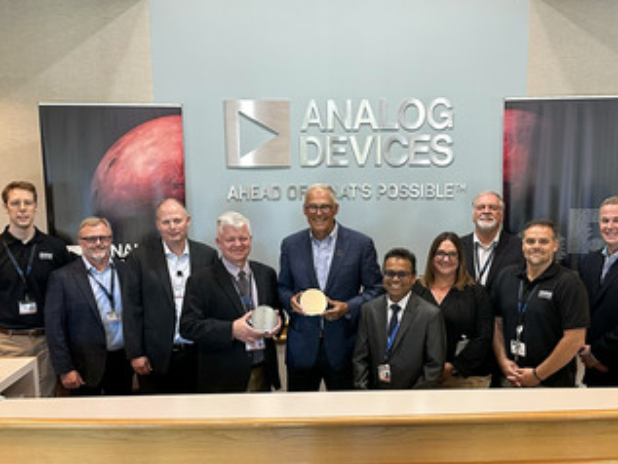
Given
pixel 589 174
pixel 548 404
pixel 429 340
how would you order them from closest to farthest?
pixel 548 404
pixel 429 340
pixel 589 174

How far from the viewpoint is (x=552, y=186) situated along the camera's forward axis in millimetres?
4924

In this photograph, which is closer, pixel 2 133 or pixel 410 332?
pixel 410 332

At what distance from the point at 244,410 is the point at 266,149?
2.70 meters

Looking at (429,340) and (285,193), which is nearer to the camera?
(429,340)

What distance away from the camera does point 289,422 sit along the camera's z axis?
101 inches

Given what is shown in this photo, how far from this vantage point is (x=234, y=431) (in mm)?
2605

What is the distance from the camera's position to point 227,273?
3.96 meters

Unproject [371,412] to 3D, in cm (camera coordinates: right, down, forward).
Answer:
(22, 64, 263)

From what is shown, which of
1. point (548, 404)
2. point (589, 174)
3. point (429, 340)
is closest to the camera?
point (548, 404)

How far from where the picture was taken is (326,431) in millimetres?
2589

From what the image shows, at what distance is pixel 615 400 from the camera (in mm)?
2712

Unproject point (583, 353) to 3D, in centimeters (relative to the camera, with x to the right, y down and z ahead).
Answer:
(147, 65, 395)

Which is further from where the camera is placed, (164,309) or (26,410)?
(164,309)

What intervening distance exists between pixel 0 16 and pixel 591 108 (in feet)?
12.6

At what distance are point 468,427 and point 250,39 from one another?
3340 mm

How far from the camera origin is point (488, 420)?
2551mm

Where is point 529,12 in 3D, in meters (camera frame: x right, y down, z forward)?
(1.45, -1.44, 5.02)

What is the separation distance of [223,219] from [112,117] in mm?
1451

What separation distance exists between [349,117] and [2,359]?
268 centimetres

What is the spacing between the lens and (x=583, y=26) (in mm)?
5002

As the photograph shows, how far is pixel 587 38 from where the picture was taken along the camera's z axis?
4999 mm

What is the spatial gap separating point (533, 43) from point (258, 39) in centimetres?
182
